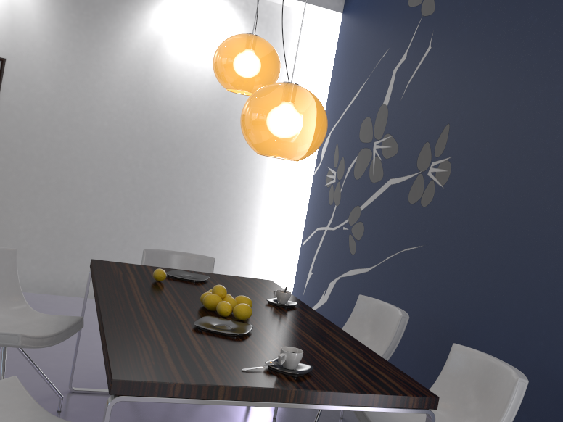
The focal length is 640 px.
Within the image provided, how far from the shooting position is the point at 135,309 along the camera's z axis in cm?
282

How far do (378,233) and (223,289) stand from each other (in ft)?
7.14

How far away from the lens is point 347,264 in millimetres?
5430

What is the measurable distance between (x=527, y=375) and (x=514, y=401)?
617mm

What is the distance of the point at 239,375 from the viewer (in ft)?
7.07

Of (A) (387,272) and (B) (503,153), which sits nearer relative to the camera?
(B) (503,153)

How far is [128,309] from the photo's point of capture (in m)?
2.78

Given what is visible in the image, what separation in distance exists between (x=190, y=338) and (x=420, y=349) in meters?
2.14

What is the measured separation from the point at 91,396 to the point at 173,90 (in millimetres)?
3314

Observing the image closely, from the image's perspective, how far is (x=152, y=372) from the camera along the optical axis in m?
2.05

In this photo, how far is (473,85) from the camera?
13.2ft

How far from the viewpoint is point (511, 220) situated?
11.5 feet

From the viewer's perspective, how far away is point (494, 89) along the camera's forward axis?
382 centimetres

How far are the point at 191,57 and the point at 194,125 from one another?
2.16 feet

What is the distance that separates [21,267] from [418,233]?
3711 millimetres

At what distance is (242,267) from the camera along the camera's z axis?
21.9 feet

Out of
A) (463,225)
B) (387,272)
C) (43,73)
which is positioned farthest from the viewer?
(43,73)

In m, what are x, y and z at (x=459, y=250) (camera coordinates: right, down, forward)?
(1.10, 0.24, 3.92)

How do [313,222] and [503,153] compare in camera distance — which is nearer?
[503,153]

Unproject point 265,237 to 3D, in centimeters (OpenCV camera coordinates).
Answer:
(-17, 27, 673)

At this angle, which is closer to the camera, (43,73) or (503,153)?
(503,153)

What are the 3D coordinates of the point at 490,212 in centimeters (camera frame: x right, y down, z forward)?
(122, 1, 369)

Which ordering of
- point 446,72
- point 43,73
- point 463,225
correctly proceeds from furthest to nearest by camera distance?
point 43,73 > point 446,72 > point 463,225
